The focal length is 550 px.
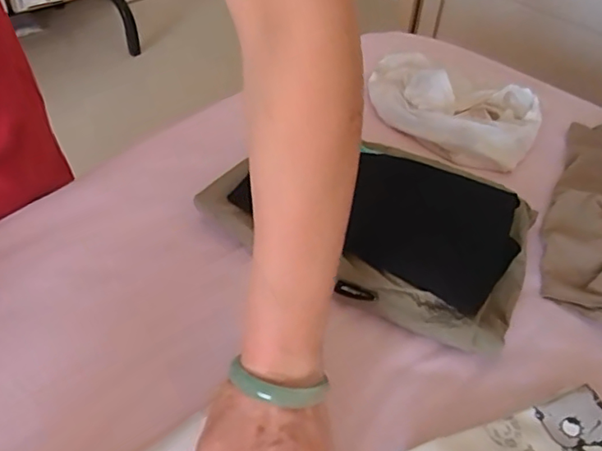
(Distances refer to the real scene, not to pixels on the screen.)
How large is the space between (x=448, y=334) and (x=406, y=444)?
0.093 m

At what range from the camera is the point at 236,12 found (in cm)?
29.5

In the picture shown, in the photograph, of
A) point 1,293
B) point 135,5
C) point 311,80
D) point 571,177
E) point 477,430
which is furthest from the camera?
point 135,5

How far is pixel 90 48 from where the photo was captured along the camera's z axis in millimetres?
1657

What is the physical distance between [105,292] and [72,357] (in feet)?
0.208

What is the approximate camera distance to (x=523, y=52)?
1188mm

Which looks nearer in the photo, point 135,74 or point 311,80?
point 311,80

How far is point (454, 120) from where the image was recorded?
0.632 metres

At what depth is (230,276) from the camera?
497 millimetres

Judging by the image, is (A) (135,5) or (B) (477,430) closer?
(B) (477,430)

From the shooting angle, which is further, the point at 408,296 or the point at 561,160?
the point at 561,160

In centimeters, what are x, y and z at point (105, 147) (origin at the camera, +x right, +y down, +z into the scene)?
(-56.6, -23.4, 167.6)

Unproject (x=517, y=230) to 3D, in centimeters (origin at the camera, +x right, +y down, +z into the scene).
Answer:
(20.3, 0.4, 50.3)

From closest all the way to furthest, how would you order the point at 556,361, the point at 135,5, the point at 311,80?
the point at 311,80, the point at 556,361, the point at 135,5

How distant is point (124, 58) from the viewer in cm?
166.7

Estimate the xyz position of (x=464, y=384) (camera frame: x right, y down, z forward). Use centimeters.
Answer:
(12.8, 12.3, 43.2)

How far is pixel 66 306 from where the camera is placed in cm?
49.6

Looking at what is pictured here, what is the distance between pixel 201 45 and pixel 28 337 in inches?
52.26

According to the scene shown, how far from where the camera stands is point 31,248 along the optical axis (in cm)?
54.1

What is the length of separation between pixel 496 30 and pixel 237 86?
0.775 m

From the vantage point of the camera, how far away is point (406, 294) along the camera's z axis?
0.459 meters

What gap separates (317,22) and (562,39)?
1083mm

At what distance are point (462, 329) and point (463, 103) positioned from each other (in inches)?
13.47
